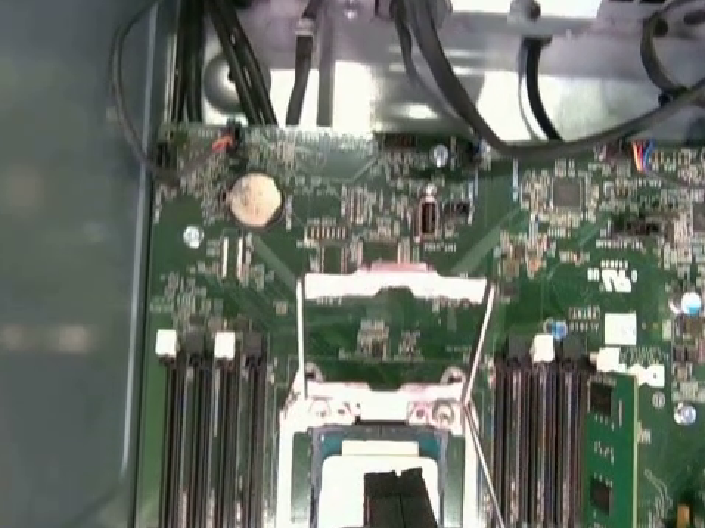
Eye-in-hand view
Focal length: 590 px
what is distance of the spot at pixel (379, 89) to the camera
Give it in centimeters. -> Close to 24.7 cm.
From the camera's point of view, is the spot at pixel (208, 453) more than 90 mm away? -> Yes.
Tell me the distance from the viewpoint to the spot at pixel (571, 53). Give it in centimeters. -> About 25.0 cm from the camera.
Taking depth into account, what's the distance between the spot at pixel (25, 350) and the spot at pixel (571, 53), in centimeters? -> Straight line: 23.3 cm.
